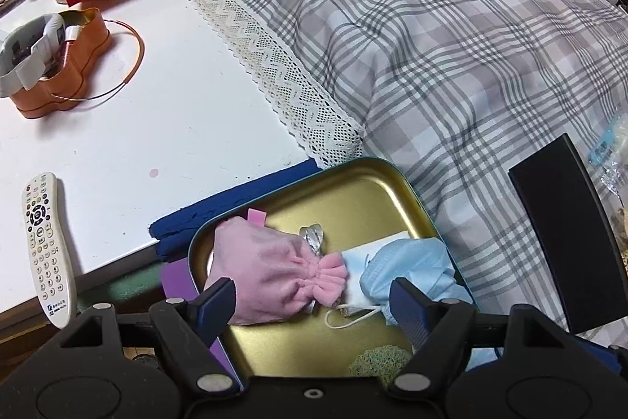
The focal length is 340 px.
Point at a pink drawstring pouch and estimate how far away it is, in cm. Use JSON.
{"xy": [275, 271], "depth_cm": 22.7}
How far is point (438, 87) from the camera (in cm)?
28.1
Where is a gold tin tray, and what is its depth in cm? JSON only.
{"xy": [362, 200], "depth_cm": 31.3}
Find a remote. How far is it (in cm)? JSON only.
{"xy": [54, 279], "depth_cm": 24.4}
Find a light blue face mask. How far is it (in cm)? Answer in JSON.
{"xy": [423, 262], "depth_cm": 23.1}
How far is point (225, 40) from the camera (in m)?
0.398
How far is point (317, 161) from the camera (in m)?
0.331
